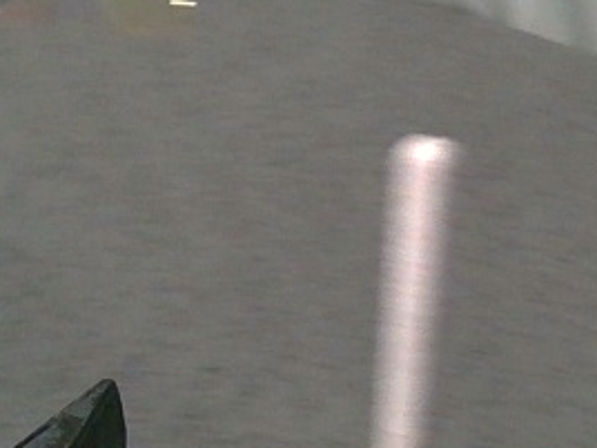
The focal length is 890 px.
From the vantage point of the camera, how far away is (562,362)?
35.2cm

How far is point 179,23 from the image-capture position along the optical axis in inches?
25.56

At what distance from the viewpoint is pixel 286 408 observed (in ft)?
1.213

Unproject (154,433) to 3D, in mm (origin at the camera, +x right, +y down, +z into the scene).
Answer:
(-59, 87, 378)

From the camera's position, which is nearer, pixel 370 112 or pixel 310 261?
pixel 310 261

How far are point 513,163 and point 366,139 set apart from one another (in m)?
0.087

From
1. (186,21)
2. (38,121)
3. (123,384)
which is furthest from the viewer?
(186,21)

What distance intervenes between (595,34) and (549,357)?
22.9cm

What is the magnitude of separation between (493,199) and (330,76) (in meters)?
0.160

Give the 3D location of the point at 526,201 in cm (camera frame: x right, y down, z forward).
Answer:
(11.3, -1.1, 42.8)

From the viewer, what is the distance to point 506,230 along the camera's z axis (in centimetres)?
41.6

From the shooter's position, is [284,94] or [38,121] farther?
[38,121]

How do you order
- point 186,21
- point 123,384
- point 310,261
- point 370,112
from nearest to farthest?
1. point 123,384
2. point 310,261
3. point 370,112
4. point 186,21

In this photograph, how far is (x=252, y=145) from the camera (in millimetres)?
514

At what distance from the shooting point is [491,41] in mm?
543

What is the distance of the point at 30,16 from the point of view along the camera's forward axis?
0.722m

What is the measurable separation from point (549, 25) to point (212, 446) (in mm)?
320

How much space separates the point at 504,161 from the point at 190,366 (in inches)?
7.45

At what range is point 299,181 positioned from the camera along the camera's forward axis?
18.89 inches

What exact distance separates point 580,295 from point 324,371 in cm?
11.5

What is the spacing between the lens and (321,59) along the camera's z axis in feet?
1.866

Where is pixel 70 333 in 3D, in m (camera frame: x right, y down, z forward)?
(-0.107, 0.051, 0.434)
